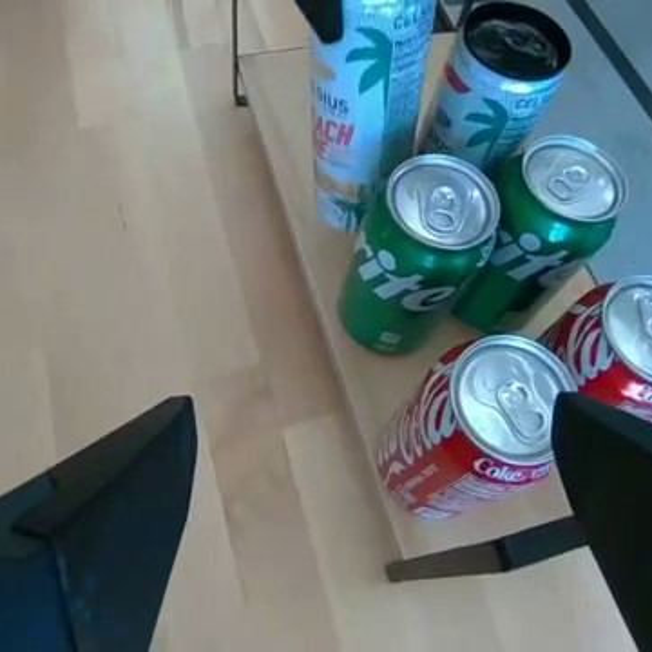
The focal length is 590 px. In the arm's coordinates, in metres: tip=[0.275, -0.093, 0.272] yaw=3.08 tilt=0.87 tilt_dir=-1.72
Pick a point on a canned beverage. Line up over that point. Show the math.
Canned beverage: at (464, 451)
Spot straight below the gripper: (284, 579)
Error right in the image ≈ 0.061 m
Error up in the image ≈ 0.032 m
Image right, in the arm's axes = (cos(yaw), sin(yaw)) = (cos(3.08), sin(3.08)) = (-0.998, 0.062)
Image up, in the arm's axes = (-sin(yaw), cos(yaw)) = (-0.062, -0.998)
Move = error right × image right + error up × image up = 0.061 × (-0.998, 0.062) + 0.032 × (-0.062, -0.998) = (-0.063, -0.028) m
Target = tip + move = (0.275, -0.093) + (-0.063, -0.028) = (0.212, -0.121) m
Distance to move = √((-0.063)² + (-0.028)²) = 0.069 m
Lined up before moving (within 0.02 m)? 0.069 ≥ 0.02, so no
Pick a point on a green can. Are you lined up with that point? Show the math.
Green can: at (422, 245)
Spot straight below the gripper: (284, 579)
Error right in the image ≈ 0.049 m
Error up in the image ≈ 0.124 m
Image right, in the arm's axes = (cos(yaw), sin(yaw)) = (cos(3.08), sin(3.08)) = (-0.998, 0.062)
Image up, in the arm's axes = (-sin(yaw), cos(yaw)) = (-0.062, -0.998)
Move = error right × image right + error up × image up = 0.049 × (-0.998, 0.062) + 0.124 × (-0.062, -0.998) = (-0.057, -0.121) m
Target = tip + move = (0.275, -0.093) + (-0.057, -0.121) = (0.218, -0.214) m
Distance to move = √((-0.057)² + (-0.121)²) = 0.134 m
Lined up (within 0.02 m)? 0.134 ≥ 0.02, so no
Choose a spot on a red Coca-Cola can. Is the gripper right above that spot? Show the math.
Red Coca-Cola can: at (632, 341)
Spot straight below the gripper: (284, 579)
Error right in the image ≈ 0.140 m
Error up in the image ≈ 0.081 m
Image right, in the arm's axes = (cos(yaw), sin(yaw)) = (cos(3.08), sin(3.08)) = (-0.998, 0.062)
Image up, in the arm's axes = (-sin(yaw), cos(yaw)) = (-0.062, -0.998)
Move = error right × image right + error up × image up = 0.140 × (-0.998, 0.062) + 0.081 × (-0.062, -0.998) = (-0.145, -0.072) m
Target = tip + move = (0.275, -0.093) + (-0.145, -0.072) = (0.130, -0.165) m
Distance to move = √((-0.145)² + (-0.072)²) = 0.162 m
Lined up (within 0.02 m)? 0.162 ≥ 0.02, so no
